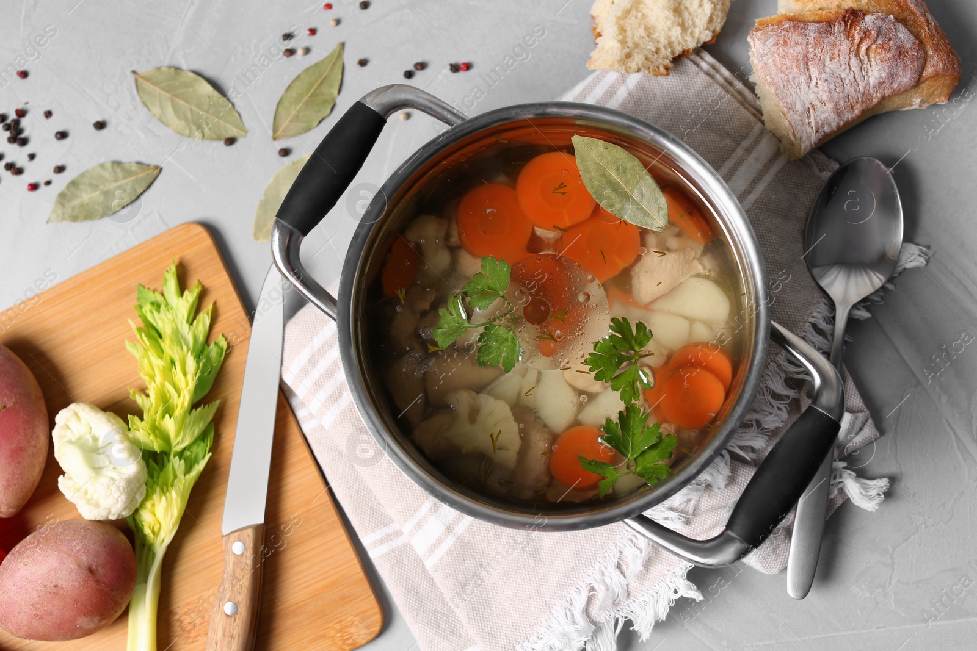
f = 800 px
estimated depth of the carrot slice near (553, 191) = 0.356 m
range to the metal spoon = 0.415 m
true width of the pot with soup near (553, 319) = 0.187 m
the stainless steel pot near (389, 221) physical width = 0.181 m
true width of the carrot slice near (553, 191) = 0.034 m
the pot rim breadth = 0.181 m
